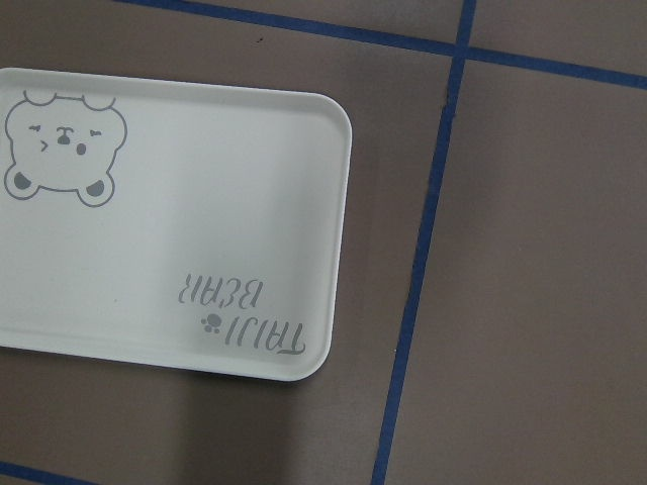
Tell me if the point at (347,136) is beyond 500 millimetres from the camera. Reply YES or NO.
NO
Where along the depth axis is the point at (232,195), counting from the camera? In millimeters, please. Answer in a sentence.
I'd estimate 372 millimetres.
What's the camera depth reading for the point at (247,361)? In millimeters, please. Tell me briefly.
About 366 millimetres from the camera.
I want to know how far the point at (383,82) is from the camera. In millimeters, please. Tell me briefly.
Roughly 372 millimetres.
